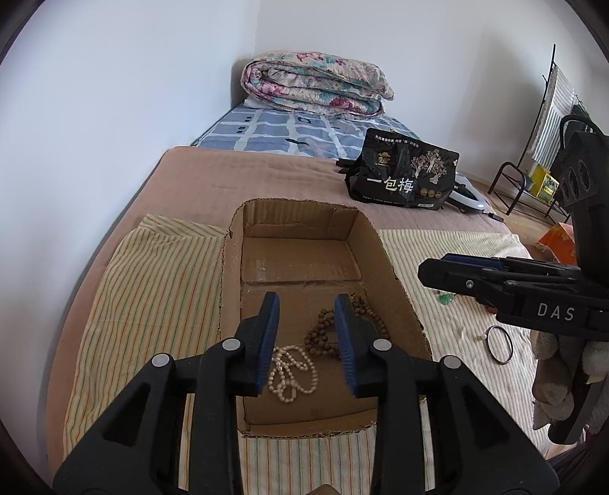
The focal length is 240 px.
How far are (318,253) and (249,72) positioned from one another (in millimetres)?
955

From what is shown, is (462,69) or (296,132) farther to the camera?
(462,69)

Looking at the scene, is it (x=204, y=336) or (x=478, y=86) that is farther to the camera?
(x=478, y=86)

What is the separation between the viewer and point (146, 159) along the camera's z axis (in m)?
0.39

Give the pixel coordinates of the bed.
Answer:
(289, 133)

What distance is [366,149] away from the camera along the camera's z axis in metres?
0.39

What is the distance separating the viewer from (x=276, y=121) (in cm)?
82.2

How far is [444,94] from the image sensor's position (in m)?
1.27

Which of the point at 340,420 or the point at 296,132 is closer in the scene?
the point at 340,420

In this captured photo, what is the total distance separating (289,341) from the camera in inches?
8.96

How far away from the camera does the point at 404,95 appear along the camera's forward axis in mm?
1319

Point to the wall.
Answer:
(113,94)

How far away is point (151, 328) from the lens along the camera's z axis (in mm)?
205

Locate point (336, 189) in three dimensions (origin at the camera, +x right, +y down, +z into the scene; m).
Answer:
(0.065, -0.118, 0.471)

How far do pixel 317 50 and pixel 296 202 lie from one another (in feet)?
4.74

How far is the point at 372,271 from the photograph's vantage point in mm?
282

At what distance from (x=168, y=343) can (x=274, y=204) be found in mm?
210

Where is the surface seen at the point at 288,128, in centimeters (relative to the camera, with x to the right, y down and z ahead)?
(-5.7, -42.5, 76.7)

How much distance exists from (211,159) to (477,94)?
2.04m
